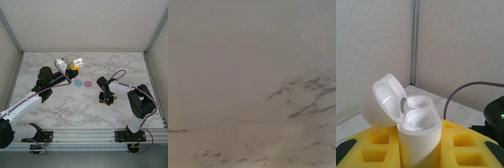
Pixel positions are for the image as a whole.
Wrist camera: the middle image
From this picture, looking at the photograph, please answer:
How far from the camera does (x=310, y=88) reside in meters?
0.071

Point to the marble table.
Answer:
[210, 81]

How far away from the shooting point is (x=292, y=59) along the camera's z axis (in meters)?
0.067

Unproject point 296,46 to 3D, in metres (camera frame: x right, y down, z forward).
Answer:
(0.010, -0.008, 0.066)

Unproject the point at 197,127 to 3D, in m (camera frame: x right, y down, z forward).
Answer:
(-0.015, 0.012, 0.072)

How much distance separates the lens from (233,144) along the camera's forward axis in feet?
0.248

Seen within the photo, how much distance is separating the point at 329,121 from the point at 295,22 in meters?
0.029

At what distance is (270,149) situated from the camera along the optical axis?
0.255 ft

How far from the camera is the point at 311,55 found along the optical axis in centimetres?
6.7

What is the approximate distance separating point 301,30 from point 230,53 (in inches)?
0.65

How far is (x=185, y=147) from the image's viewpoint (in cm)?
7.4

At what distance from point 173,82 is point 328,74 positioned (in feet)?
0.124

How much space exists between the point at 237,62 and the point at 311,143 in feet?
0.105

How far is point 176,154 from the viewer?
0.075 m

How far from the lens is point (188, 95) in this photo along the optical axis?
0.222ft
